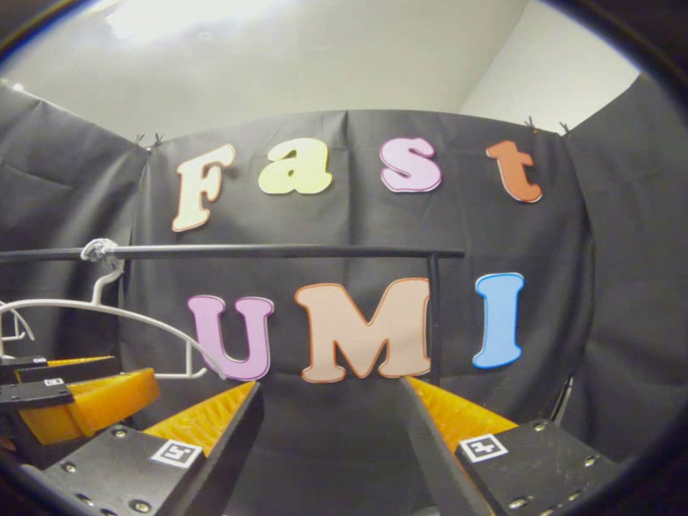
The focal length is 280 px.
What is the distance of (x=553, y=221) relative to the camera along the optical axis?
69.5 centimetres

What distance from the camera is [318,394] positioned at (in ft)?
2.053

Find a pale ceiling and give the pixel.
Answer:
[309,57]

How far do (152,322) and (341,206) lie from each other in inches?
23.93

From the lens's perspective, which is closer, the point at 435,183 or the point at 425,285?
the point at 425,285

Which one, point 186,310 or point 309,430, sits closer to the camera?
point 309,430

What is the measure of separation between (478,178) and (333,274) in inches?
23.39

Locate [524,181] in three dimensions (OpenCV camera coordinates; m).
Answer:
(0.634, -0.314, 0.741)

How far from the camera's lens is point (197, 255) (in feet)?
0.984

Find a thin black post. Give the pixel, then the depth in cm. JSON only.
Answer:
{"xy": [435, 317], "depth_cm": 34.5}

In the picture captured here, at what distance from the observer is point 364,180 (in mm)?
795

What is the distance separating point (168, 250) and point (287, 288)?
44.2cm

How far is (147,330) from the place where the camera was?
690 millimetres

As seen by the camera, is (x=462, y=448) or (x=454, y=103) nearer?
(x=462, y=448)

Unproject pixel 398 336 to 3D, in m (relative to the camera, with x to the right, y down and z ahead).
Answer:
(0.141, 0.225, 0.641)

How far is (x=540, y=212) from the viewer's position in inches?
27.96

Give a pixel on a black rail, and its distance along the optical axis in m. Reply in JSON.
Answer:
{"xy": [259, 252], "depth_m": 0.324}

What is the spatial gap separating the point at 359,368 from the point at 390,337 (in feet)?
0.400

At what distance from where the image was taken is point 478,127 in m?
0.834

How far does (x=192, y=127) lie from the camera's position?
103.5 cm
